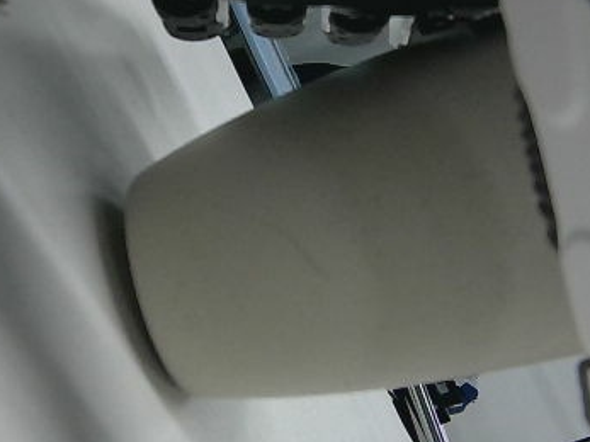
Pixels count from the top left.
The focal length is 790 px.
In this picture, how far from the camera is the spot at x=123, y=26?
Looks like 25.3 centimetres.
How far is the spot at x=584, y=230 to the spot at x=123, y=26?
About 20.1 centimetres apart.
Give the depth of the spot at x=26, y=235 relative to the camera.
13.3 centimetres, roughly.
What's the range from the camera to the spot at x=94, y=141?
18.5 centimetres, roughly.
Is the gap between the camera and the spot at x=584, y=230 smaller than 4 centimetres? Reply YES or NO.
NO
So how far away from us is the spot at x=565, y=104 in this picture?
Looks like 7.8 centimetres.
